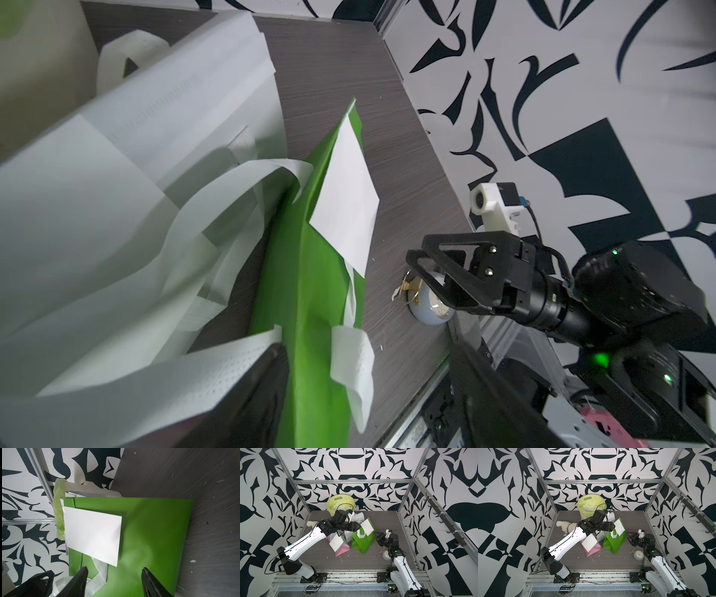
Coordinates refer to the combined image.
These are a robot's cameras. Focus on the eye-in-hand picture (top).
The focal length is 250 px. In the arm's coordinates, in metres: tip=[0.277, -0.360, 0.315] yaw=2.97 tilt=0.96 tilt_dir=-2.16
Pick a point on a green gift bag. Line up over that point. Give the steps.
Green gift bag: at (305, 271)
Going straight down, the gripper lands at: (313, 346)
Offset right in the image ≈ -0.009 m
Offset up in the image ≈ 0.038 m
Image right, in the arm's axes = (cos(yaw), sin(yaw)) = (cos(2.97), sin(2.97)) = (-0.985, 0.171)
Image up, in the arm's axes = (-sin(yaw), cos(yaw)) = (-0.171, -0.985)
Move = offset right × image right + offset up × image up = -0.009 × (-0.985, 0.171) + 0.038 × (-0.171, -0.985) = (0.002, -0.039) m
Goal = tip + move = (0.277, -0.360) + (0.002, -0.039) = (0.279, -0.399) m
Distance to move = √(0.002² + (-0.039)²) = 0.039 m
Lined up before the move (within 0.02 m)? 0.039 ≥ 0.02, so no
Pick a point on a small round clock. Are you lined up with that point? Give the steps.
Small round clock: at (430, 305)
Going straight down, the gripper lands at: (313, 346)
Offset right in the image ≈ 0.277 m
Offset up in the image ≈ 0.036 m
Image right, in the arm's axes = (cos(yaw), sin(yaw)) = (cos(2.97), sin(2.97)) = (-0.985, 0.171)
Image up, in the arm's axes = (-sin(yaw), cos(yaw)) = (-0.171, -0.985)
Move = offset right × image right + offset up × image up = 0.277 × (-0.985, 0.171) + 0.036 × (-0.171, -0.985) = (-0.279, 0.012) m
Goal = tip + move = (0.277, -0.360) + (-0.279, 0.012) = (-0.002, -0.348) m
Distance to move = √((-0.279)² + 0.012²) = 0.279 m
Lined up (within 0.02 m)? 0.279 ≥ 0.02, so no
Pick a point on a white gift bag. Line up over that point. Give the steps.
White gift bag: at (96, 193)
Going straight down, the gripper lands at: (313, 346)
Offset right in the image ≈ -0.104 m
Offset up in the image ≈ 0.059 m
Image right, in the arm's axes = (cos(yaw), sin(yaw)) = (cos(2.97), sin(2.97)) = (-0.985, 0.171)
Image up, in the arm's axes = (-sin(yaw), cos(yaw)) = (-0.171, -0.985)
Move = offset right × image right + offset up × image up = -0.104 × (-0.985, 0.171) + 0.059 × (-0.171, -0.985) = (0.092, -0.076) m
Goal = tip + move = (0.277, -0.360) + (0.092, -0.076) = (0.369, -0.436) m
Distance to move = √(0.092² + (-0.076)²) = 0.119 m
Lined up before the move (within 0.02 m)? 0.119 ≥ 0.02, so no
